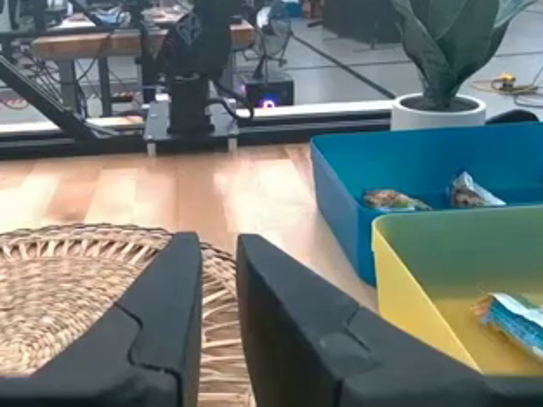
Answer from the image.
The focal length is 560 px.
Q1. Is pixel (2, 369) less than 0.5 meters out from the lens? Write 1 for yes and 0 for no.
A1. 1

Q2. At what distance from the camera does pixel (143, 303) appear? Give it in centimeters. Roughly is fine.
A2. About 7 centimeters.

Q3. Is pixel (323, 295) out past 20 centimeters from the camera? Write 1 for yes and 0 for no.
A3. 0

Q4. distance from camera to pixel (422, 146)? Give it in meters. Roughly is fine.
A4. Approximately 0.59 meters.

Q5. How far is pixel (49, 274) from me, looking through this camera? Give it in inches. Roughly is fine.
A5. Around 18 inches.

